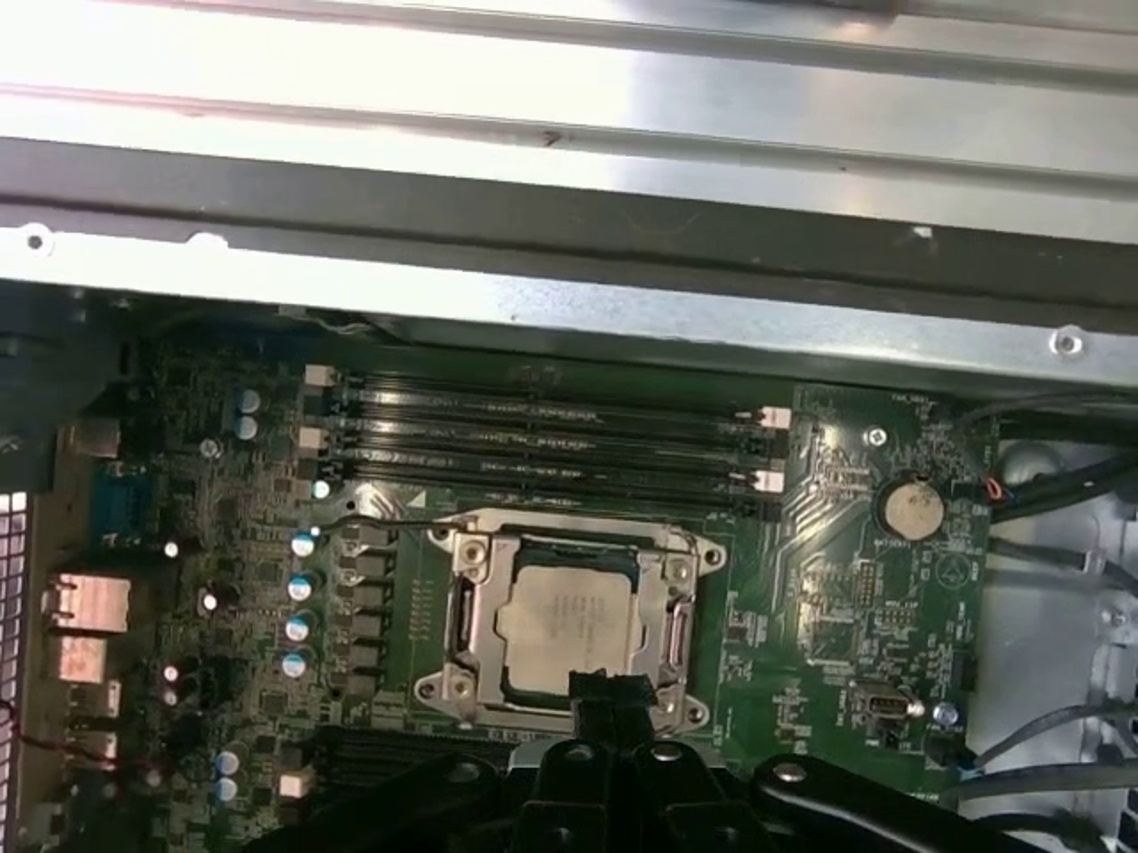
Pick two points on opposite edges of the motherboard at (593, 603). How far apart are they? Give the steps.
True size ≈ 30.7 cm
Opposite edges: (58, 587), (979, 615)
Size in pixels = √((979 − 58)² + (615 − 587)²) = 921 px
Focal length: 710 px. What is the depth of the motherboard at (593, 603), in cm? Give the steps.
Distance from the camera = focal length × true size / size in pixels = 710 × 30.7 / 921 = 23.7 cm
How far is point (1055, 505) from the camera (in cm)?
25.4
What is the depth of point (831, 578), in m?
0.25
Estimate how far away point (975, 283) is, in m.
0.09
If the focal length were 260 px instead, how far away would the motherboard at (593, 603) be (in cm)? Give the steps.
Distance from the camera = focal length × true size / size in pixels = 260 × 30.7 / 921 = 8.7 cm
